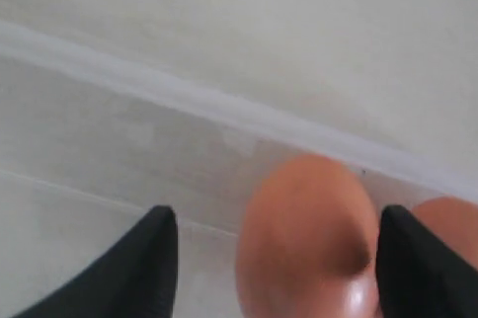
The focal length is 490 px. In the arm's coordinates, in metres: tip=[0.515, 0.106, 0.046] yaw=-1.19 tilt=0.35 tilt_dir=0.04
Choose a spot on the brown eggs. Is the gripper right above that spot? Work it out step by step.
Brown eggs: at (300, 270)
Spot straight below the gripper: (279, 234)
Offset right in the picture ≈ 0.004 m
Offset up in the picture ≈ -0.008 m
Picture right, in the arm's axes = (cos(yaw), sin(yaw)) = (cos(-1.19), sin(-1.19)) = (0.372, -0.928)
Picture up, in the arm's axes = (-sin(yaw), cos(yaw)) = (0.928, 0.372)
Move = offset right * picture right + offset up * picture up = 0.004 * (0.372, -0.928) + (-0.008) * (0.928, 0.372) = (-0.006, -0.007) m
New position = tip + move = (0.515, 0.106) + (-0.006, -0.007) = (0.509, 0.099) m
Length of the move = sqrt((-0.006)^2 + (-0.007)^2) = 0.009 m
Lined up (within 0.02 m)? 0.009 < 0.02, so yes
